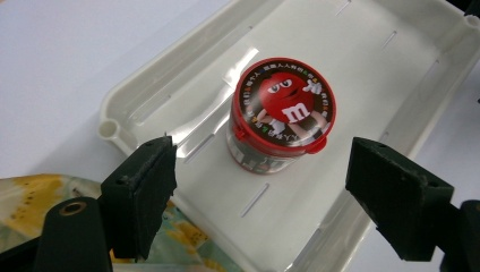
* **the red lid span across (cm):** 6.3
* **estimated 3D distance, the red lid at (284, 109) to the cloth at (183, 252) (cm):** 9.8
* **the red lid depth from viewpoint (cm):** 14.9
